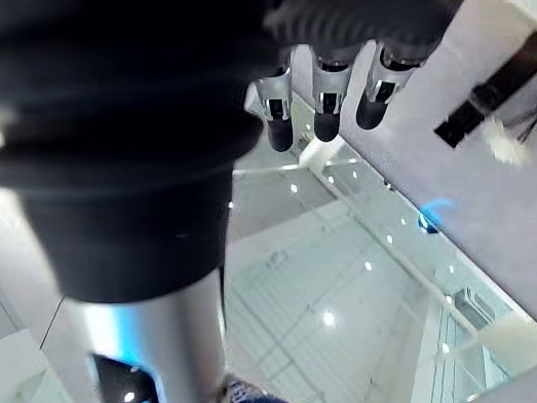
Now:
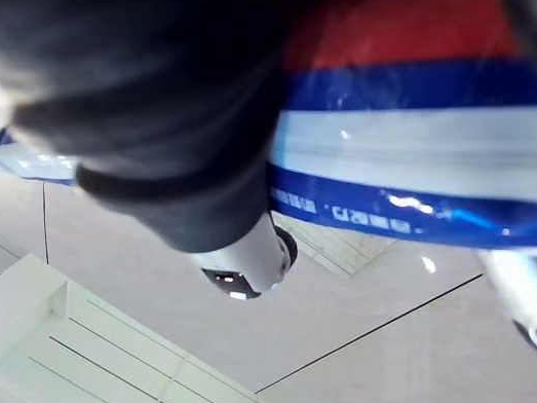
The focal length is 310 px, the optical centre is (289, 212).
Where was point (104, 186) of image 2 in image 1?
on the gripper
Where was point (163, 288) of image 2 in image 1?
out of view
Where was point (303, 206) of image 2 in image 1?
out of view
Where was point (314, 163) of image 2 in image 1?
out of view
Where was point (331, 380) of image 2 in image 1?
out of view
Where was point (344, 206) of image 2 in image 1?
out of view
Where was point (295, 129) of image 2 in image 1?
out of view
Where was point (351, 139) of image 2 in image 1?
out of view
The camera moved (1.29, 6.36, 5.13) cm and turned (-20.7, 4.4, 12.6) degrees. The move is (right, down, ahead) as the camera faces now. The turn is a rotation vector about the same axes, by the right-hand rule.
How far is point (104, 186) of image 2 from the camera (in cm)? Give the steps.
In image 1: it moves with the camera, so can't triangulate
Estimated depth ≈ 8.3 cm
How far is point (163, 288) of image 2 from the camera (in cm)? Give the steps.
In image 1: out of view, so can't triangulate
Estimated depth ≈ 68.9 cm
